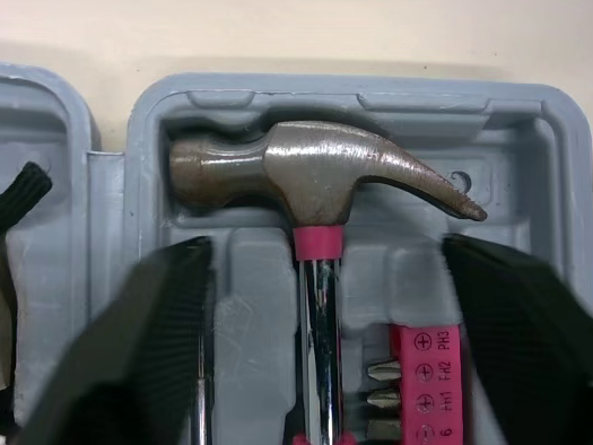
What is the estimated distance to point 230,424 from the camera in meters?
0.108

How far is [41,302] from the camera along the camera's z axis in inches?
4.13

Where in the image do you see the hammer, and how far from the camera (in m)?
(319,171), 0.104 m

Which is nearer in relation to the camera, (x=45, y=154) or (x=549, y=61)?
(x=45, y=154)

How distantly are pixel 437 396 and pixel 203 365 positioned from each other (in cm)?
5.8

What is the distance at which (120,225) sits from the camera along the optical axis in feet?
0.340

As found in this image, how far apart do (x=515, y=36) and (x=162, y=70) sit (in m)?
0.104

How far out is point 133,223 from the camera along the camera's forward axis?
10.3 centimetres

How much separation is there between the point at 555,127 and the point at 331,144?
0.200 feet

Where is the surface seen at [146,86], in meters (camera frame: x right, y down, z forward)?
(-0.042, -0.038, 0.121)

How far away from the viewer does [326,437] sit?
0.107m

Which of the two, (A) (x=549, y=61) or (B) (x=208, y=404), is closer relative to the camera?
(B) (x=208, y=404)

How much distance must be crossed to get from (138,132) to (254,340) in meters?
0.057

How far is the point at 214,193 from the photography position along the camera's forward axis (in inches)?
4.21

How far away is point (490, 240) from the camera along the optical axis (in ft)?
0.394

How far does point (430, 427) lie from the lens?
11.0 cm

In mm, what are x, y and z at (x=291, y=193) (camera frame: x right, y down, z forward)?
(-1, -7, 105)
